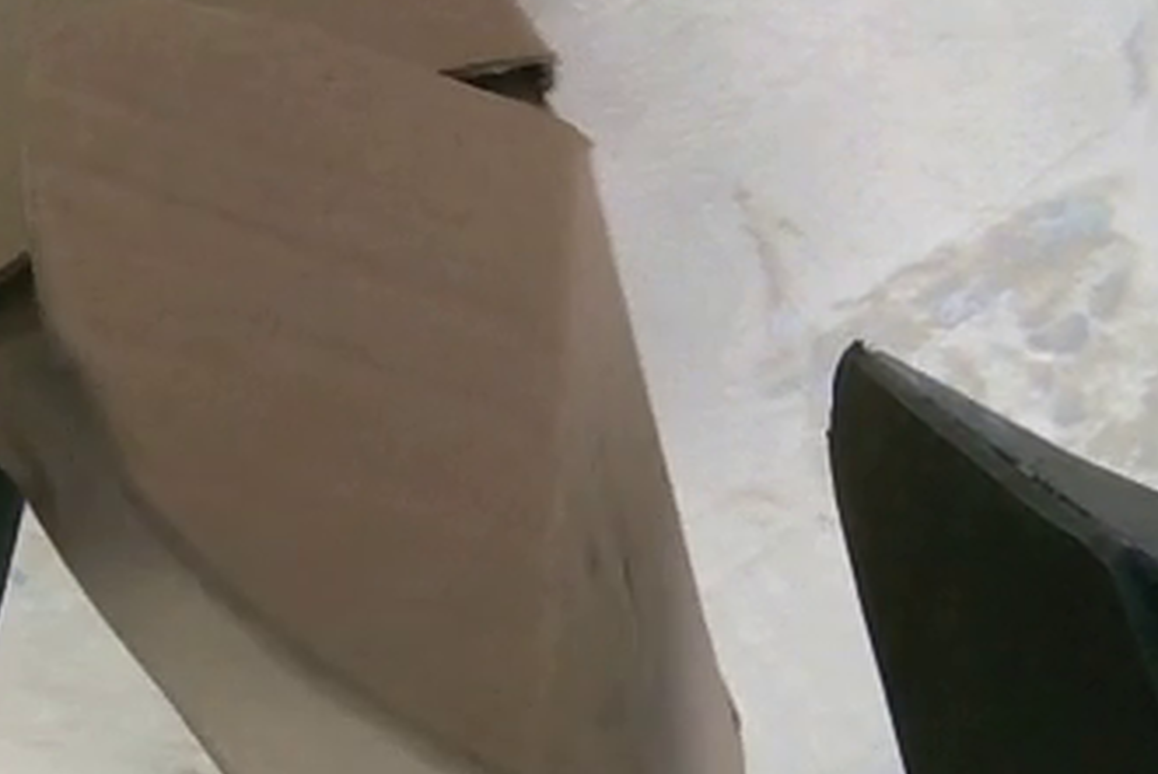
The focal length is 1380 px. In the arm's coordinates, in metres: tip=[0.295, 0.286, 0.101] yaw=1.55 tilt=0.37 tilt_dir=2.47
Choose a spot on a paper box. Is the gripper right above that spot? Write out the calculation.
Paper box: at (274, 306)
Spot straight below the gripper: (303, 17)
Error right in the picture ≈ -0.019 m
Error up in the picture ≈ 0.042 m (measured in the arm's xy plane; from this camera angle, the point appears below the landing spot)
Picture right, in the arm's axes = (cos(yaw), sin(yaw)) = (cos(1.55), sin(1.55)) = (0.021, 1.000)
Picture up, in the arm's axes = (-sin(yaw), cos(yaw)) = (-1.000, 0.021)
Move = error right × picture right + error up × picture up = -0.019 × (0.021, 1.000) + 0.042 × (-1.000, 0.021) = (-0.042, -0.018) m
Target = tip + move = (0.295, 0.286) + (-0.042, -0.018) = (0.253, 0.268) m
Distance to move = √((-0.042)² + (-0.018)²) = 0.046 m
Lined up (within 0.02 m)? 0.046 ≥ 0.02, so no
